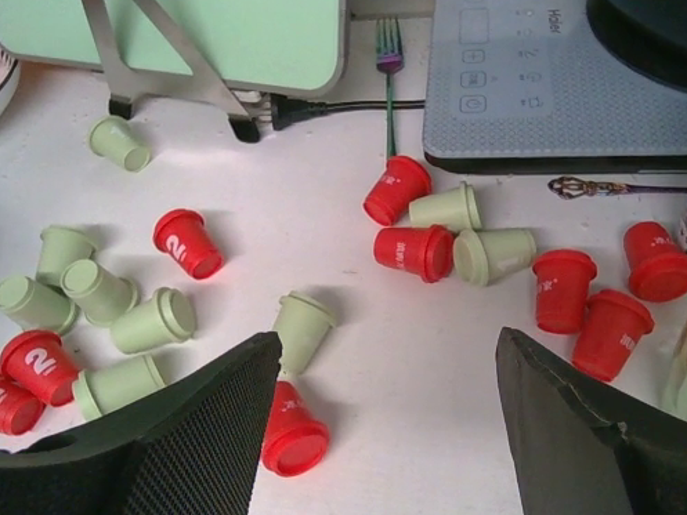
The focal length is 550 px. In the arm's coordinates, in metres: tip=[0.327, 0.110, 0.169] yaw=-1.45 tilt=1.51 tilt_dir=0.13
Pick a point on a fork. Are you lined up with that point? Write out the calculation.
Fork: pixel (389, 42)
Spot straight below the gripper: (423, 496)
Gap right in the picture ≈ -0.015 m
Gap up in the picture ≈ 0.378 m
Picture right, in the arm's axes = (cos(yaw), sin(yaw)) = (cos(-1.45), sin(-1.45)) = (0.121, -0.993)
Picture up, in the arm's axes = (-sin(yaw), cos(yaw)) = (0.993, 0.121)
Move = gap right × picture right + gap up × picture up = -0.015 × (0.121, -0.993) + 0.378 × (0.993, 0.121) = (0.374, 0.061) m
Target = tip + move = (0.327, 0.110) + (0.374, 0.061) = (0.701, 0.171) m
Distance to move = √(0.374² + 0.061²) = 0.379 m
Lined up (within 0.02 m)? 0.379 ≥ 0.02, so no
